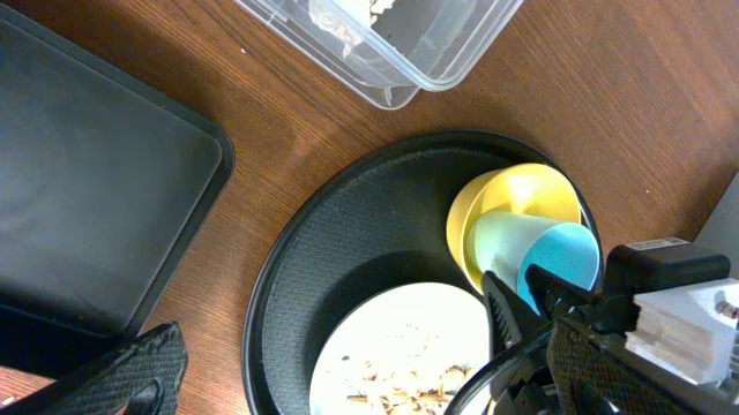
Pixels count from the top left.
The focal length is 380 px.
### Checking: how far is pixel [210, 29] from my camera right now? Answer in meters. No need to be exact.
0.26 m

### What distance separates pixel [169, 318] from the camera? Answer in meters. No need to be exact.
0.28 m

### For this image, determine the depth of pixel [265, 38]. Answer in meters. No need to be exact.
0.27 m

